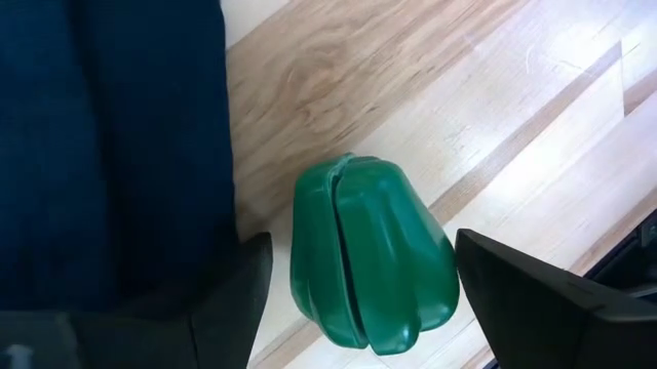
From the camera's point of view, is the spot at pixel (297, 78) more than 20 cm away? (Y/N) N
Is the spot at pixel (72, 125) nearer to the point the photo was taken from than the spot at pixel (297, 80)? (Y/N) Y
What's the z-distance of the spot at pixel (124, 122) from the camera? Approx. 7.4 cm
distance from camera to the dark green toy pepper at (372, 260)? Approx. 8.9 cm
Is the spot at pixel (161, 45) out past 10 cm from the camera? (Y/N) N
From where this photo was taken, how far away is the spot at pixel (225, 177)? Approx. 9.2 cm
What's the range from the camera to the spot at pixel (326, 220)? Approx. 9.1 cm
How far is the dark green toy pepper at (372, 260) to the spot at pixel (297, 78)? Approx. 5.5 cm
